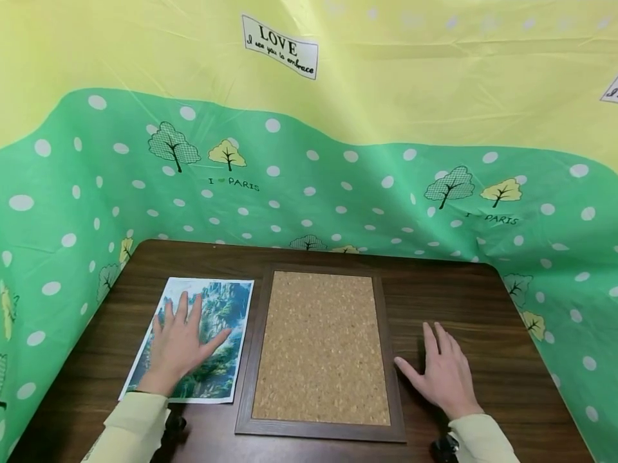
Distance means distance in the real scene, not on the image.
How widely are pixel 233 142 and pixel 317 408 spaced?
0.572 metres

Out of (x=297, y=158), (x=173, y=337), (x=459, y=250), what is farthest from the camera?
(x=459, y=250)

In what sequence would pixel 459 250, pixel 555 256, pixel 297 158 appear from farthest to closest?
pixel 459 250, pixel 555 256, pixel 297 158

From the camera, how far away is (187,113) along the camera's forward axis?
535 mm

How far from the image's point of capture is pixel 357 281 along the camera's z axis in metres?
0.763

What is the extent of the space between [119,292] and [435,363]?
2.308 ft

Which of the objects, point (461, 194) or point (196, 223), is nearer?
point (461, 194)

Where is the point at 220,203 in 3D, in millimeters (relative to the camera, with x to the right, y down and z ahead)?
(-212, -75, 716)

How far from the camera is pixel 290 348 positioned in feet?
2.062

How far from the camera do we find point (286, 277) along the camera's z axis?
2.486 feet

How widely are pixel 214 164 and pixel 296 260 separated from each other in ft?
1.139

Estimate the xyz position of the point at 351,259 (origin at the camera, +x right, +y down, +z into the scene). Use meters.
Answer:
(0.117, 0.088, 0.834)

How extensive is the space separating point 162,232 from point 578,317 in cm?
96.9

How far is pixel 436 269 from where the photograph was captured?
82.4 centimetres

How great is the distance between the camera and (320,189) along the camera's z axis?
2.142ft

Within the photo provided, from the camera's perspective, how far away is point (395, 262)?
32.92 inches

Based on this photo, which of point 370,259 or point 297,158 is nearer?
point 297,158

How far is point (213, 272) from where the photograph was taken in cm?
77.1

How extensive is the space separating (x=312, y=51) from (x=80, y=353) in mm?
739

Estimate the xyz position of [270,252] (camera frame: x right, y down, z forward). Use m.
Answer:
(-0.107, 0.065, 0.826)

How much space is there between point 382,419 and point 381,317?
0.714 ft

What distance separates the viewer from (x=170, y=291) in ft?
2.362

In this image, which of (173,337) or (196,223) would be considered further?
(196,223)
